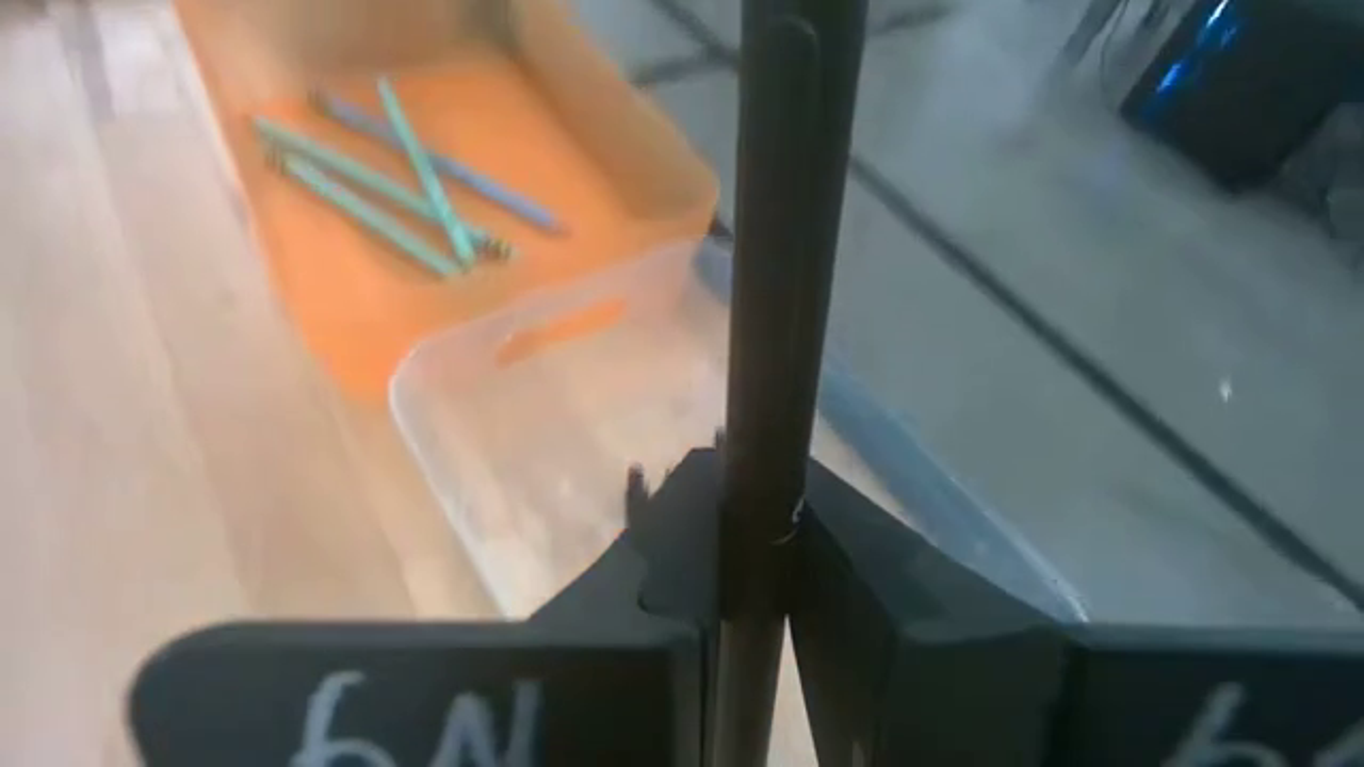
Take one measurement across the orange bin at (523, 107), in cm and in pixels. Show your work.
Physical span ≈ 20.5 cm
Edge pixels: (251, 212), (594, 44)
Span in pixels = √((594 − 251)² + (212 − 44)²) = 382 px
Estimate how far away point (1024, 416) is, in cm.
155.4
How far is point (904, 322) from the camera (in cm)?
165.8
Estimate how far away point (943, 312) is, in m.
1.704
